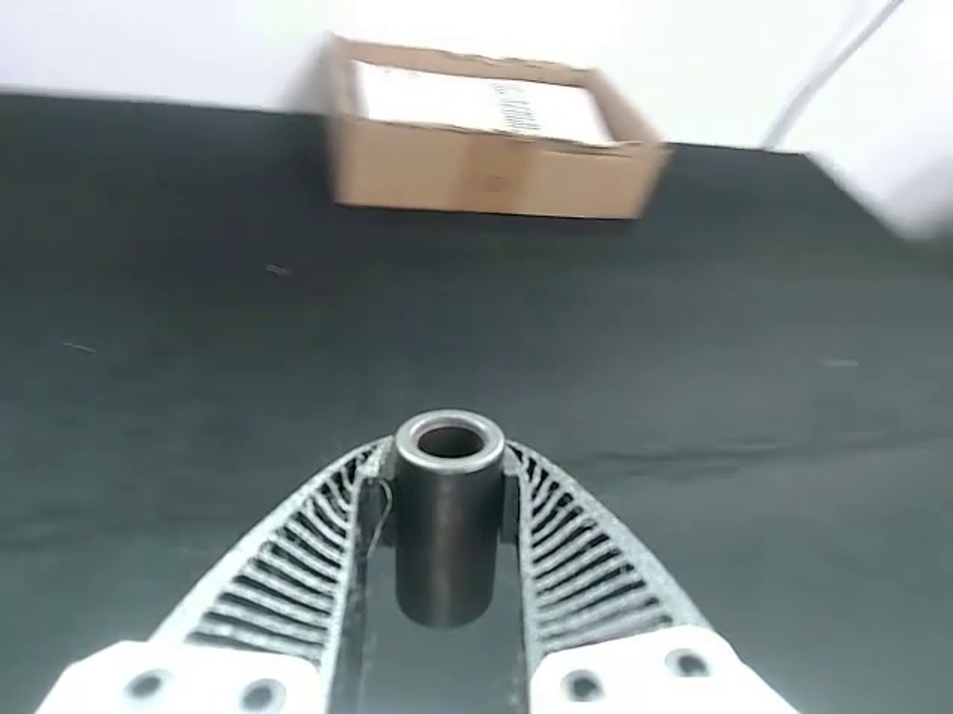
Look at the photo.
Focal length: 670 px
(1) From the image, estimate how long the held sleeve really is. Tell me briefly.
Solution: close to 1.7in
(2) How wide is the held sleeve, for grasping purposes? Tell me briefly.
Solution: Approximately 0.8in.
